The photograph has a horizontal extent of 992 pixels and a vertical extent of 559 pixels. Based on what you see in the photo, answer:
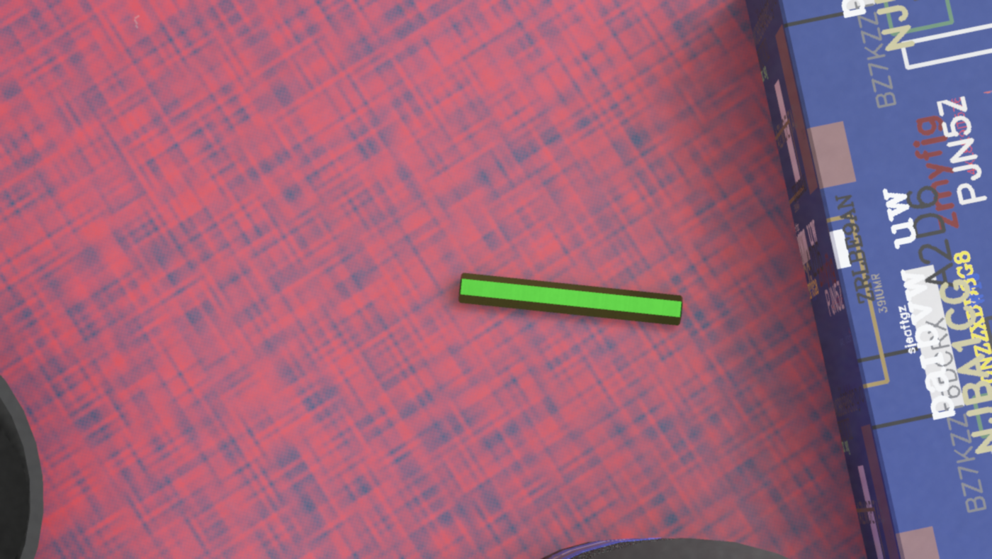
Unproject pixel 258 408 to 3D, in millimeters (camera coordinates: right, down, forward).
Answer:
(-61, 33, 685)

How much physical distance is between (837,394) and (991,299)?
58 millimetres

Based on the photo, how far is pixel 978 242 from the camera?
2.073 ft

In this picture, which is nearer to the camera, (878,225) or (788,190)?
(878,225)

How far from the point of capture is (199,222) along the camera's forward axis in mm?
690

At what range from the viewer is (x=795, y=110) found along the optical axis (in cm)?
64.7

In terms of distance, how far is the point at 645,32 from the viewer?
695 millimetres

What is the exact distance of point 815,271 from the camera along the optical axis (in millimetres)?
668

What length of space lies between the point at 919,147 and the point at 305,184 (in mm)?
161

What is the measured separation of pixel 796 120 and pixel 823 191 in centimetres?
2.5

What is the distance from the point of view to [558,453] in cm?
68.4

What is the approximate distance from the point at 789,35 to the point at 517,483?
137mm

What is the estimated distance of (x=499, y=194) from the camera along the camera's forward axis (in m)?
0.691

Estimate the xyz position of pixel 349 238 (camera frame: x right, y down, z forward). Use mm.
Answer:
(-38, -11, 690)

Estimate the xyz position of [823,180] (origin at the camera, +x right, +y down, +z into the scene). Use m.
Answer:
(0.078, -0.023, 0.633)

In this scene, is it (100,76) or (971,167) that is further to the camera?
(100,76)

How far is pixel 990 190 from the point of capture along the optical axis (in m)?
0.633

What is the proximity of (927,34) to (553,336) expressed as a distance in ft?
0.411

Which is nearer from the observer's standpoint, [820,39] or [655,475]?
[820,39]

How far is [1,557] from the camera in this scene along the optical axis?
2.221 ft

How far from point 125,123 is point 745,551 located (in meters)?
0.293
